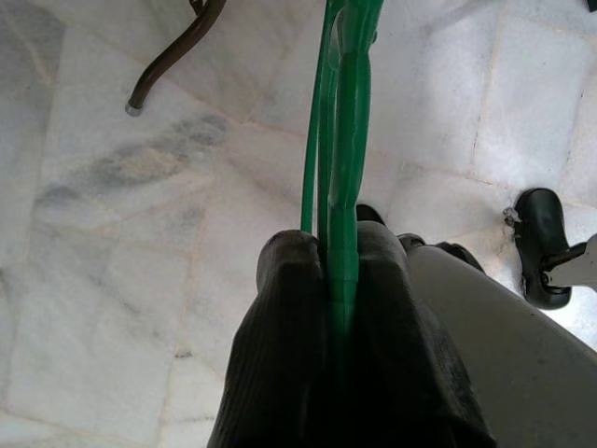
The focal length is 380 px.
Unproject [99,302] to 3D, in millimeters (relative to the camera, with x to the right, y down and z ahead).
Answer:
(-365, 145, 675)

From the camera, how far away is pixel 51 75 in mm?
641

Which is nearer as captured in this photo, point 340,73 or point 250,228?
point 340,73

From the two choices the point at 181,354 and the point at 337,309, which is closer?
the point at 337,309

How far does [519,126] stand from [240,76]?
0.450 m

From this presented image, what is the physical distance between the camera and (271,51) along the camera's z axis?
0.604 meters

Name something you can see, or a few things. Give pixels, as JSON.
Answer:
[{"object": "green hanger", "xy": [340, 141]}]

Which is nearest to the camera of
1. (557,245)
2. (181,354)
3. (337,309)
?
(337,309)

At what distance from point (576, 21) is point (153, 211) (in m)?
0.734

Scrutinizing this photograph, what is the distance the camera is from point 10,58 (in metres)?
0.645

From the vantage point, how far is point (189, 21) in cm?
61.3

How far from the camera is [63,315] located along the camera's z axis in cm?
68.5

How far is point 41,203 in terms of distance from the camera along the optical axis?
0.666m

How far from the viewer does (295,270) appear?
6.8cm

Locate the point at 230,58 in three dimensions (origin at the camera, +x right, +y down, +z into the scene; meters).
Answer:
(-0.116, -0.266, 0.610)

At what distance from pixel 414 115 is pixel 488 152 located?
131 millimetres

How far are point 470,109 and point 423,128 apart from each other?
7.7cm

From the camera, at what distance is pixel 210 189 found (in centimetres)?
63.3
